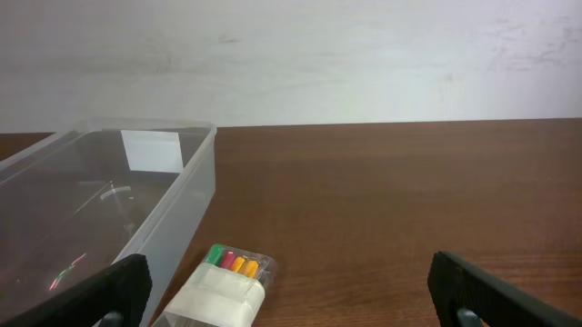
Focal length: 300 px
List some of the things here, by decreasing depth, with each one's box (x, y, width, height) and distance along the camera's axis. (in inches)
clear plastic bin: [0, 118, 216, 208]; 15.7 in
pack of colored crayons: [154, 244, 122, 83]; 9.7 in

